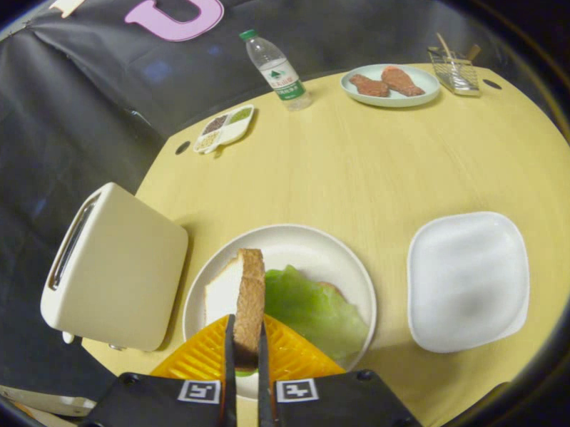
Q1. Compute the depth of point x=384, y=289 in camera coordinates.
A1. around 7.7 inches

Q2. Looking at this photo, what's the depth of point x=104, y=194?
A2. around 8.3 inches

Q3. Point x=353, y=160 — depth?
A3. around 11.8 inches

